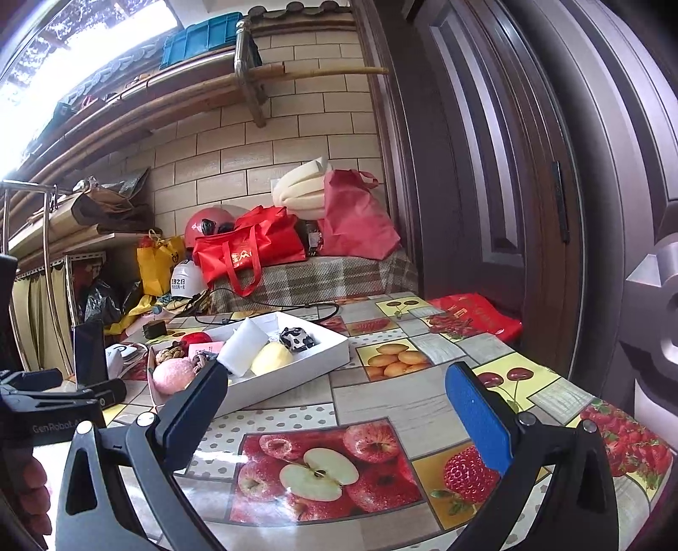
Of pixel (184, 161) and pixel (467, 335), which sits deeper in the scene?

Pixel (184, 161)

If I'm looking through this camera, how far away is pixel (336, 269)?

87.3 cm

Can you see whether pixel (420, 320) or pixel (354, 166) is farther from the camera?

Pixel (354, 166)

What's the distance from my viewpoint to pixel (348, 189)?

86.2 cm

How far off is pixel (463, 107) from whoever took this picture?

67.2 cm

